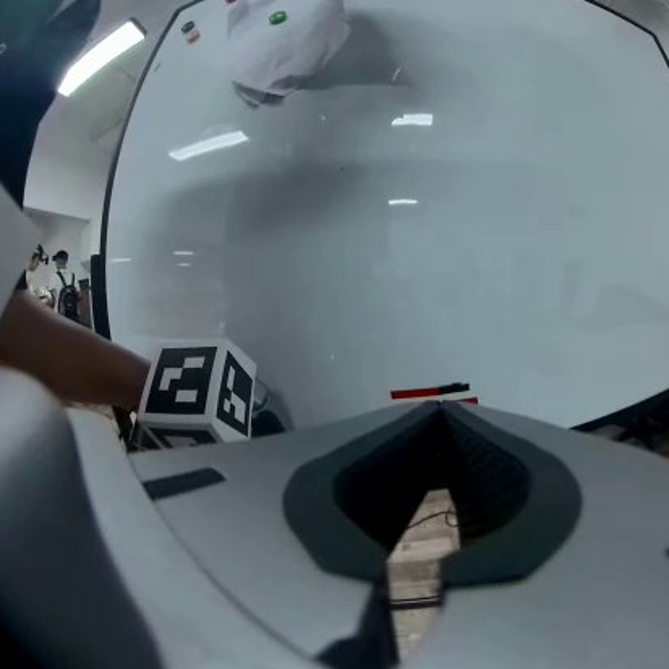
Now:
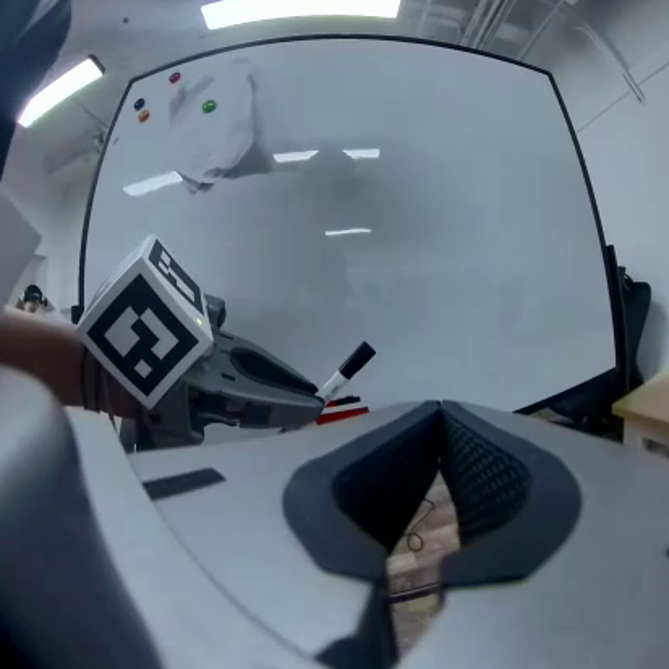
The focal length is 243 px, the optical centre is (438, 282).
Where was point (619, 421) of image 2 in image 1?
out of view
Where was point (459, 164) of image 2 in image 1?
[588, 107]
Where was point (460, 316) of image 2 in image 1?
[593, 289]
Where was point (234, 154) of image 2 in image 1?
[314, 60]
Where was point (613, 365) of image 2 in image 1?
out of view
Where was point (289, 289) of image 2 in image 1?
[385, 233]
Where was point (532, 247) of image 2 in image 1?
[660, 216]
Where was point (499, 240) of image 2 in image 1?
[632, 203]
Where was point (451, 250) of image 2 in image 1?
[586, 205]
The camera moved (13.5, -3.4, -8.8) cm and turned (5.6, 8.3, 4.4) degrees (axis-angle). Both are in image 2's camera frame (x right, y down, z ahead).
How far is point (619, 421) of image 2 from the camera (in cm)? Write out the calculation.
Match in image 1: out of view, so can't triangulate
Estimated depth ≈ 52.1 cm
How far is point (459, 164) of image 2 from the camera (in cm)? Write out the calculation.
Match in image 1: (588, 107)
Lens distortion: too large to triangulate
Estimated depth ≈ 46.4 cm
